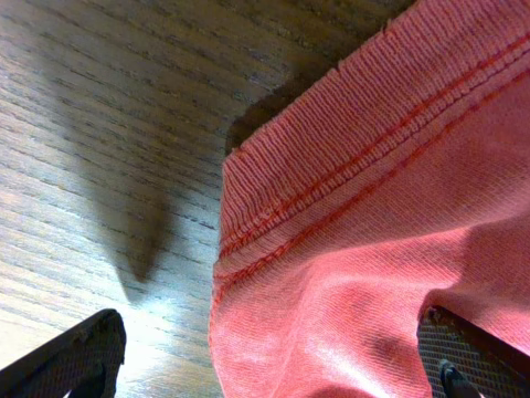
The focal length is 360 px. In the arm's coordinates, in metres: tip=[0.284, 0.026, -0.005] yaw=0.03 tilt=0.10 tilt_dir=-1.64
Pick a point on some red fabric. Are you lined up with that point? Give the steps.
Red fabric: at (422, 192)
Spot straight below the gripper: (268, 326)
Gap right in the picture ≈ 0.031 m
Gap up in the picture ≈ 0.042 m
Picture right, in the arm's axes = (cos(yaw), sin(yaw)) = (cos(0.03), sin(0.03)) = (1.000, 0.030)
Picture up, in the arm's axes = (-sin(yaw), cos(yaw)) = (-0.030, 1.000)
Move = gap right × picture right + gap up × picture up = 0.031 × (1.000, 0.030) + 0.042 × (-0.030, 1.000) = (0.030, 0.043) m
Target = tip + move = (0.284, 0.026) + (0.030, 0.043) = (0.314, 0.069) m
Length of the move = √(0.030² + 0.043²) = 0.052 m
Lined up (within 0.02 m)? 0.052 ≥ 0.02, so no
